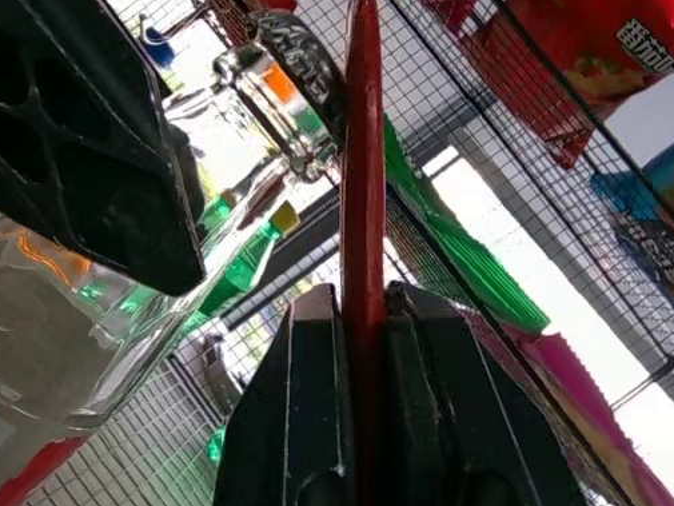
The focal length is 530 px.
Estimate the distance from the camera to the surface at (10, 207). Measure in cm. A rough figure will do.
Answer:
7 cm.
Can you tell how far the surface at (357, 88) is from the camera, in cm? A rough figure will do.
Answer:
9 cm.
How far is the surface at (315, 402) from the surface at (108, 83), in cm? A rough figure will do.
Answer:
5 cm.
Range to the surface at (108, 83), in cm? A rough figure will do.
Answer:
6 cm.
From the viewpoint of this shot, is the surface at (22, 103) under 10 cm away? Return a boolean.
Answer:
True
